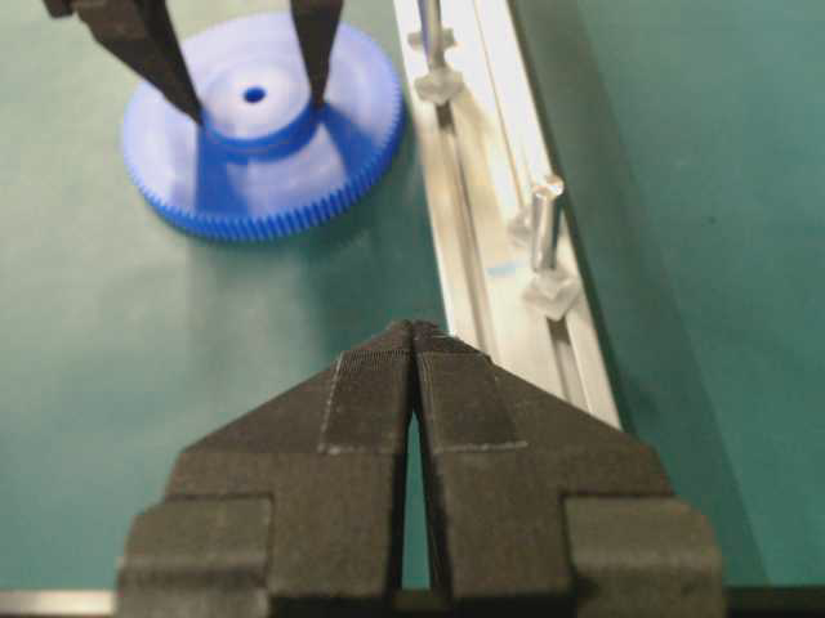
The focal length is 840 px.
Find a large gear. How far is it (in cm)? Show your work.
Position in the image: (273, 166)
Edges: (130, 171), (398, 81)
Span in the image = √((398 − 130)² + (171 − 81)²) = 283 px
True span ≈ 14.6 cm
Depth = focal length × true span / span in the image = 840 × 14.6 / 283 = 43.3 cm
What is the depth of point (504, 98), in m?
0.418
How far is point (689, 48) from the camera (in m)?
0.451
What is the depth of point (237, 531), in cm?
7.9
